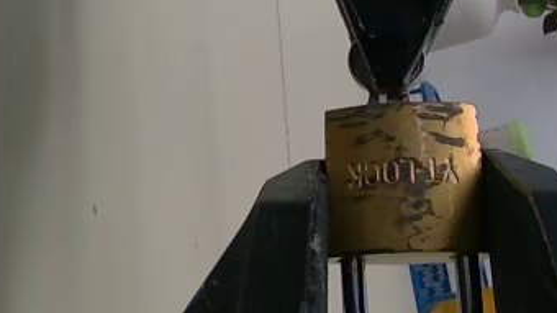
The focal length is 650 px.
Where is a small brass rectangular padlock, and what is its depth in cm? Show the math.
Pixel: (403, 159)
Endpoints: (402, 102), (406, 251)
Size in pixels = sqrt((406 - 402)**2 + (251 - 102)**2) = 149 px
True size ~ 2.2 cm
Depth = focal length * true size / size in pixels = 650 * 2.2 / 149 = 9.6 cm
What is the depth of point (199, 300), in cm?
6.9
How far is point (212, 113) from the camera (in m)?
0.289
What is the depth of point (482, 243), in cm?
9.4
